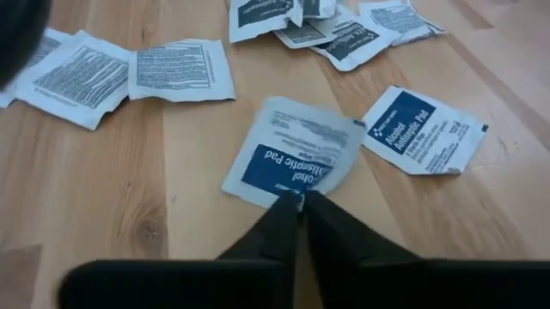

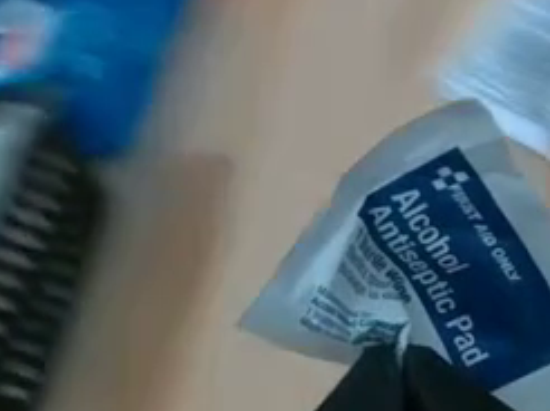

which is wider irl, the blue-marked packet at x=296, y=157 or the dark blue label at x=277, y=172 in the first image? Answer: the blue-marked packet
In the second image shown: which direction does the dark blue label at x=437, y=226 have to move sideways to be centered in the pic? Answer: left
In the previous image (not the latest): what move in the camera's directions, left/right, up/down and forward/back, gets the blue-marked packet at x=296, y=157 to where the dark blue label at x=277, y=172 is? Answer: left: 0.3 inches, then down: 0.2 inches, then back: 0.1 inches
